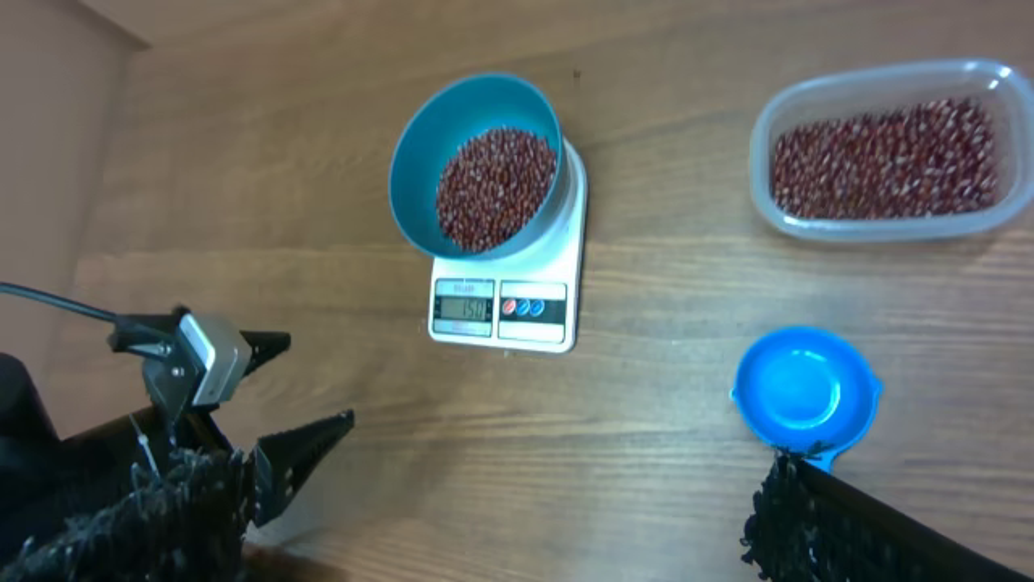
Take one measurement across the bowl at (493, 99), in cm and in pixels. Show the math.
Real size: about 16.2 cm
Edges: (477, 75), (477, 259)
Size in the image = 259 - 75 = 184 px
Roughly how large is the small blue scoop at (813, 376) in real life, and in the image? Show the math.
Real size: about 9.1 cm
Edges: (779, 445), (834, 335)
Size in the image = sqrt((834 - 779)^2 + (445 - 335)^2) = 123 px
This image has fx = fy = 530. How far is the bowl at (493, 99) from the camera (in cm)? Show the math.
Depth = focal length * real size / size in the image = 530 * 16.2 / 184 = 46.7 cm
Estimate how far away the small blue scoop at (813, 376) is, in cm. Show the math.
Depth = focal length * real size / size in the image = 530 * 9.1 / 123 = 39.2 cm
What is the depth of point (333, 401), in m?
0.581
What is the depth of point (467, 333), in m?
0.511
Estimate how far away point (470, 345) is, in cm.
52.4
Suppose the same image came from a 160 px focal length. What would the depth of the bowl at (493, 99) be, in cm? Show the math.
Depth = focal length * real size / size in the image = 160 * 16.2 / 184 = 14.1 cm
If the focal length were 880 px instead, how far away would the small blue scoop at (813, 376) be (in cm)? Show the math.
Depth = focal length * real size / size in the image = 880 * 9.1 / 123 = 65.1 cm
